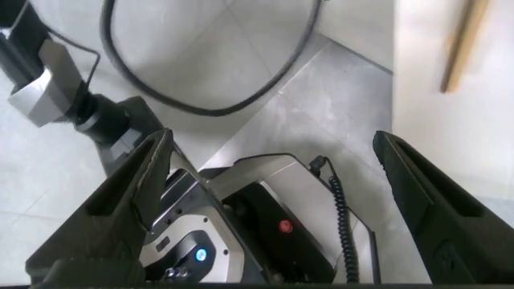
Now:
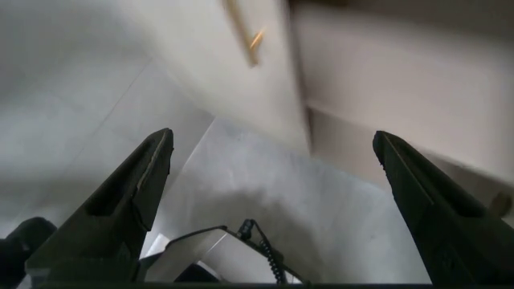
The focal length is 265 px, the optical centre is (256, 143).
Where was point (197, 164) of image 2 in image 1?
[295, 89]
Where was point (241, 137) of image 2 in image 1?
[349, 68]
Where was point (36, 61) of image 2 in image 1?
out of view
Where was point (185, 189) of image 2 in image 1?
[278, 110]
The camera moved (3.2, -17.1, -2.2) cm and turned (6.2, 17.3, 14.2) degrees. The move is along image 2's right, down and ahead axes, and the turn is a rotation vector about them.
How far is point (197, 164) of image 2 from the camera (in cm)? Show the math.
In image 1: (295, 89)
Lens distortion: small
Without the rotation = (295, 89) rotated by (-6.2, -17.3, -14.2) degrees = (204, 120)
Disparity in y = 120 - 164 = -44 px
Pixels from centre = 120 - 143 = -23 px
Depth = (focal length × move down - pixels from centre × move ahead) / disparity = (265 × (-17.1) - (-23) × (-2.2)) / (-44) = (-4531.5 - 50.6) / (-44) = -4582.1 / (-44) = 104.1 cm
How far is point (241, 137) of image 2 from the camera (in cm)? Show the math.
In image 1: (349, 68)
Lens distortion: small
Without the rotation = (349, 68) rotated by (-6.2, -17.3, -14.2) degrees = (249, 91)
Disparity in y = 91 - 137 = -46 px
Pixels from centre = 91 - 143 = -52 px
Depth = (focal length × move down - pixels from centre × move ahead) / disparity = (265 × (-17.1) - (-52) × (-2.2)) / (-46) = (-4531.5 - 114.4) / (-46) = -4645.9 / (-46) = 101.0 cm
